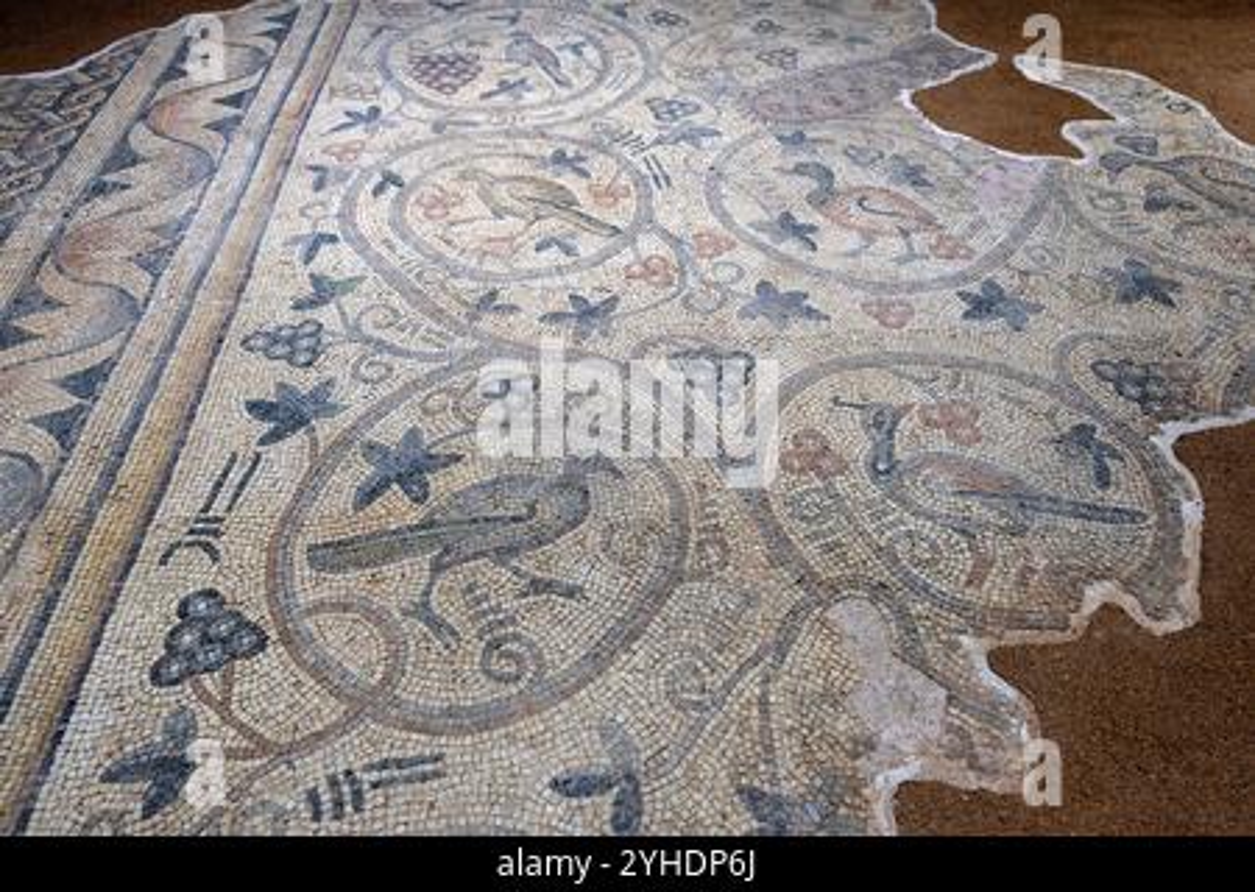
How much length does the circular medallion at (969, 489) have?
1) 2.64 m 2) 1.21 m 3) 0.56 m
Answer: 3) 0.56 m
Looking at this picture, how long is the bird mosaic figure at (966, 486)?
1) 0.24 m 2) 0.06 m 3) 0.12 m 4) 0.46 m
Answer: 4) 0.46 m
